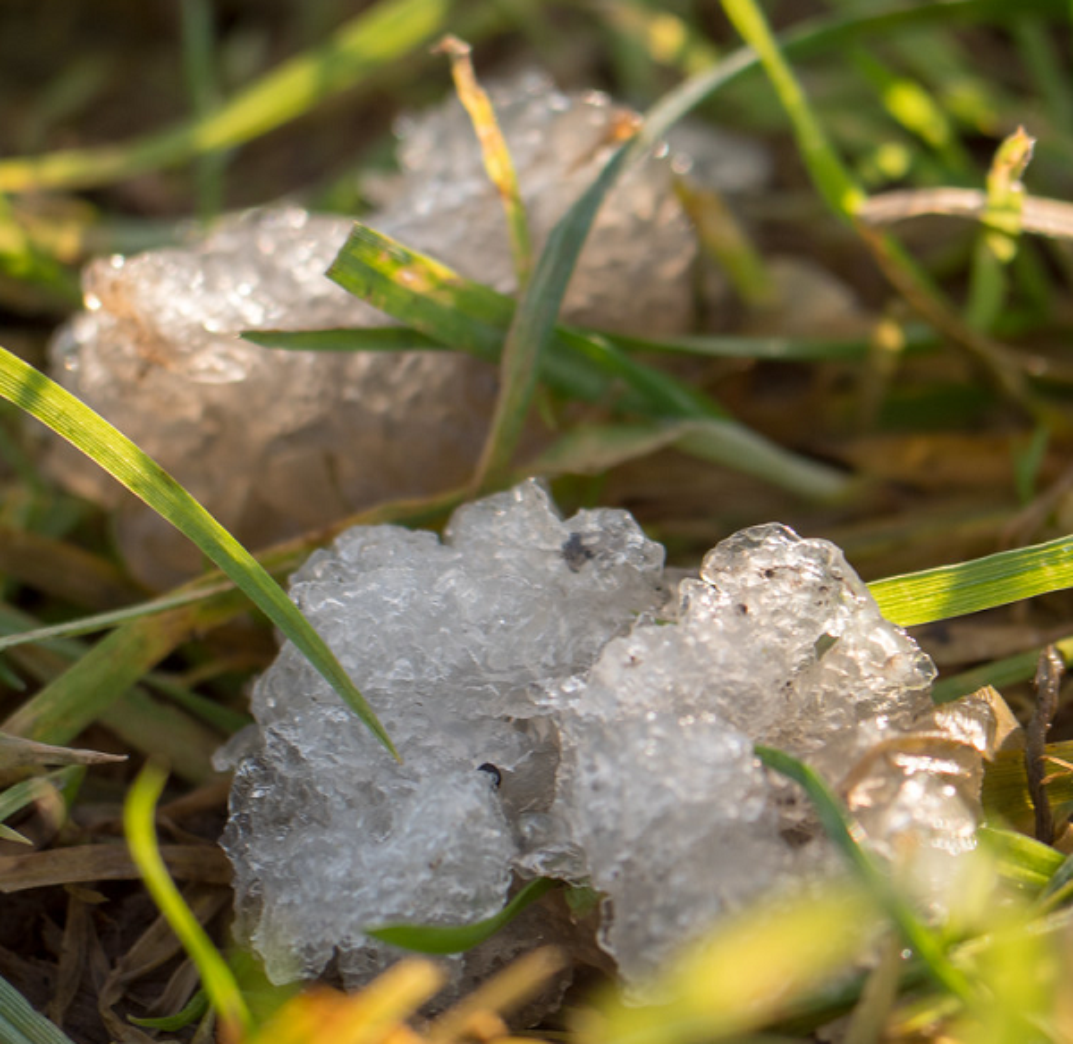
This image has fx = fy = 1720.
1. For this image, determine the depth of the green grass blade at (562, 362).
5.8 in
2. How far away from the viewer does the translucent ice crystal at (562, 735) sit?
4.6 in
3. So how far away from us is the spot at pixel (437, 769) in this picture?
4.7 in
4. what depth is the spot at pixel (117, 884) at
5.1 in
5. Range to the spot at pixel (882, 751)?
4.4 in
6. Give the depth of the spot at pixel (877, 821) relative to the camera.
4.4 in
